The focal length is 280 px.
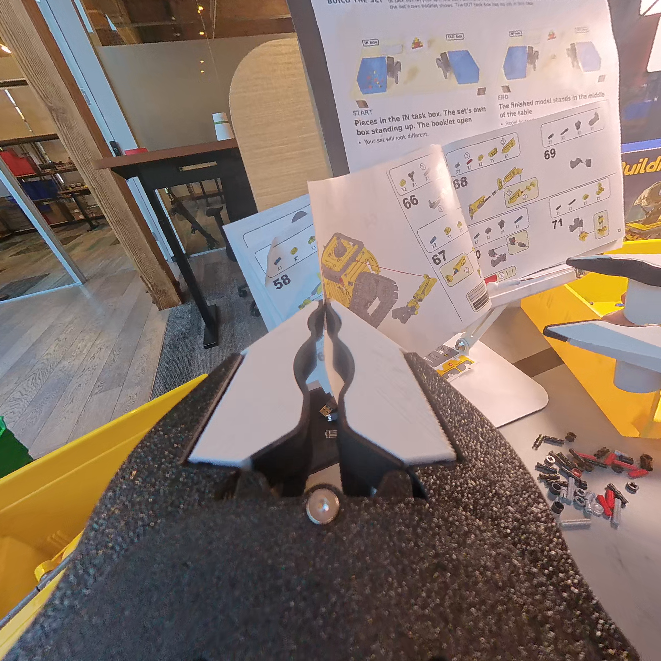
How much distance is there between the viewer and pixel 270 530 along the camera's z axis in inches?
1.92

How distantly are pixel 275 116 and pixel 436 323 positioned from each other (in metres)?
0.186

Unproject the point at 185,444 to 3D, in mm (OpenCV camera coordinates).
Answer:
(-35, 28, 67)

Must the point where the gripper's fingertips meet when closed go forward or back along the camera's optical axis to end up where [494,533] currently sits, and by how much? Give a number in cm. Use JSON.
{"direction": "back", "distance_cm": 10.1}

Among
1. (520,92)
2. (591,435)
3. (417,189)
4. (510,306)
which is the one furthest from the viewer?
(510,306)

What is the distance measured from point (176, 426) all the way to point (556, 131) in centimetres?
35.8

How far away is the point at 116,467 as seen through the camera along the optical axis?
280mm

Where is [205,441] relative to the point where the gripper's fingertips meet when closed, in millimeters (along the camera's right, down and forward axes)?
(-30, 41, -85)

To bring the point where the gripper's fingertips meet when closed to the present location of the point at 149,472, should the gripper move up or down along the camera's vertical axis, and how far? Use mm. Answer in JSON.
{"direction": "down", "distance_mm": 46}

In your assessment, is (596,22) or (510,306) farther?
(510,306)

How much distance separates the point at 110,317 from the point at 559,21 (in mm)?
2861

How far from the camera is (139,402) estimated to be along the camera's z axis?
1.406m

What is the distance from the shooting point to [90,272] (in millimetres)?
3332

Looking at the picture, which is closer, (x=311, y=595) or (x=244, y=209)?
(x=311, y=595)

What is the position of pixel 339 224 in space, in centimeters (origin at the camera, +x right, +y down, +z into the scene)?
(0.6, -6.2, 16.2)

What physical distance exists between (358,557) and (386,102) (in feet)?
0.895

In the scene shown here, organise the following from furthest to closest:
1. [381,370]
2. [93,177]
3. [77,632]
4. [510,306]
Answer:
[93,177]
[510,306]
[381,370]
[77,632]

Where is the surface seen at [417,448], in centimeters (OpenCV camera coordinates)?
(2.1, 2.8, 6.7)

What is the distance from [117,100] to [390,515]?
3785 mm

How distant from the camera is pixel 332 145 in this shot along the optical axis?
0.207 metres

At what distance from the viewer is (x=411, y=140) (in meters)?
0.219

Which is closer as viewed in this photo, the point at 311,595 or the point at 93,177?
the point at 311,595

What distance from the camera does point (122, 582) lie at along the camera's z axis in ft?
0.140

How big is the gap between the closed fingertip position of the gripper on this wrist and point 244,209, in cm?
202.9

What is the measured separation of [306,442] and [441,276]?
0.531ft

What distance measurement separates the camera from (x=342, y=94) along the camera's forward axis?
0.204 meters

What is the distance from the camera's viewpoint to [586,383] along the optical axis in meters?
0.338
